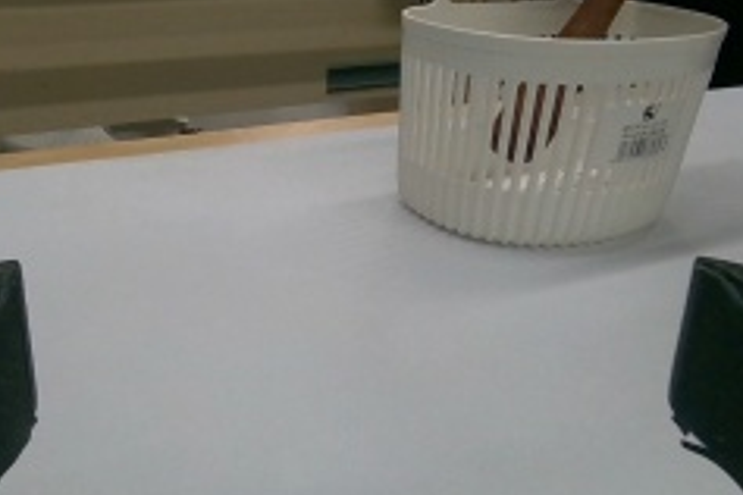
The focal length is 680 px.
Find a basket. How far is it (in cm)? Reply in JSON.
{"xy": [547, 120], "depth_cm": 30.2}
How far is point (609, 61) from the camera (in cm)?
28.6
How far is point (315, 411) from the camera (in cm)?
23.0
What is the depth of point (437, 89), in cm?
32.5
